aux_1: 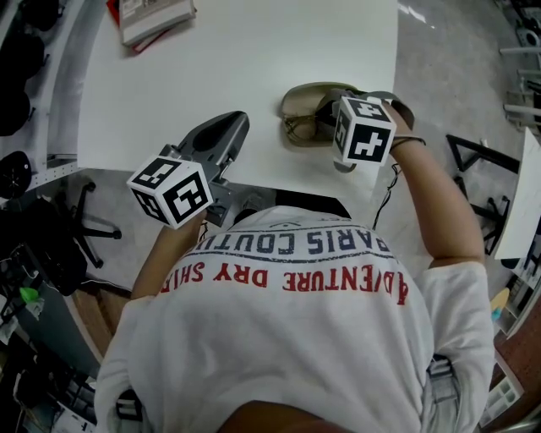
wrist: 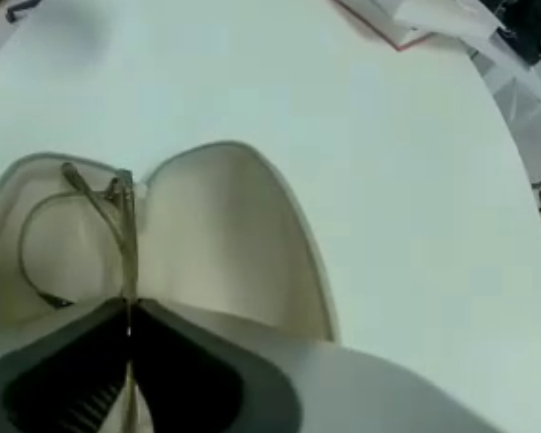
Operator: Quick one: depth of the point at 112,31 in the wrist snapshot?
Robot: The camera is separated from the point at 112,31 in the wrist snapshot by 0.184 m.
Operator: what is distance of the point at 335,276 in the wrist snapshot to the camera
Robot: The point at 335,276 in the wrist snapshot appears at a camera distance of 0.191 m.
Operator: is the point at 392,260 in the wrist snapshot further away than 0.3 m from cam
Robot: No.
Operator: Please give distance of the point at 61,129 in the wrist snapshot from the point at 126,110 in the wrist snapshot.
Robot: Measured point to point, the point at 61,129 in the wrist snapshot and the point at 126,110 in the wrist snapshot are 0.046 m apart.
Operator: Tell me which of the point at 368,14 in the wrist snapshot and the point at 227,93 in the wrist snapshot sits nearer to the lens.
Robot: Of the point at 227,93 in the wrist snapshot and the point at 368,14 in the wrist snapshot, the one nearer the lens is the point at 227,93 in the wrist snapshot.
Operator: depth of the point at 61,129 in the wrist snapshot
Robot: In camera coordinates, the point at 61,129 in the wrist snapshot has a depth of 0.141 m.
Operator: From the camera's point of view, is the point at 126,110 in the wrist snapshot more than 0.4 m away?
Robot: No.
